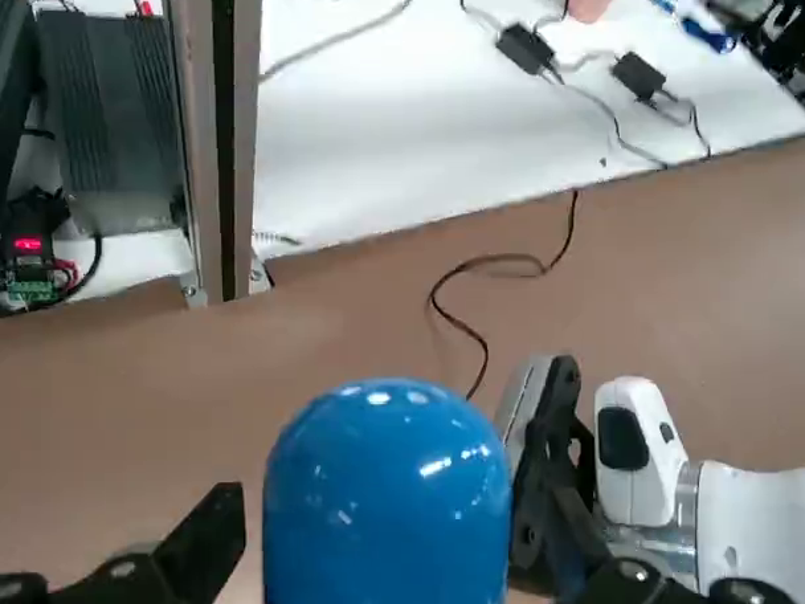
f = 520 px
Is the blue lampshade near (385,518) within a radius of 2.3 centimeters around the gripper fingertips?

Nope

